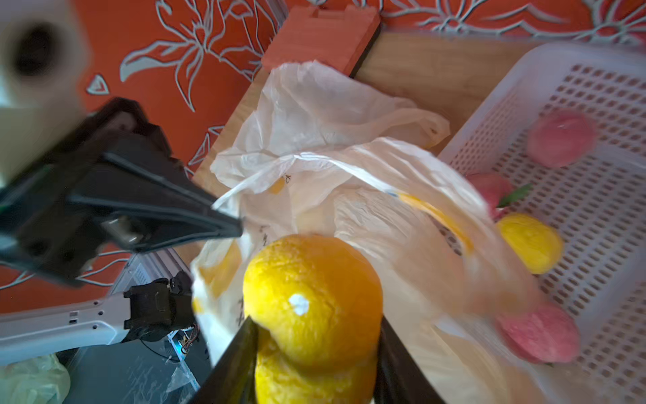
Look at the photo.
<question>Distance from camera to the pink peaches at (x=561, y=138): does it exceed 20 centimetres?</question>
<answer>Yes.</answer>
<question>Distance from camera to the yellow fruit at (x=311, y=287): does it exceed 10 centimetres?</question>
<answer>No.</answer>
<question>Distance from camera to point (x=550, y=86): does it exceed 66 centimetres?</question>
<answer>No.</answer>
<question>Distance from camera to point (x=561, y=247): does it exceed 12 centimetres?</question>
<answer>Yes.</answer>
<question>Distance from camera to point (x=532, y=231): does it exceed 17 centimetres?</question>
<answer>Yes.</answer>
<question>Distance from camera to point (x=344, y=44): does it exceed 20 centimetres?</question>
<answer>Yes.</answer>
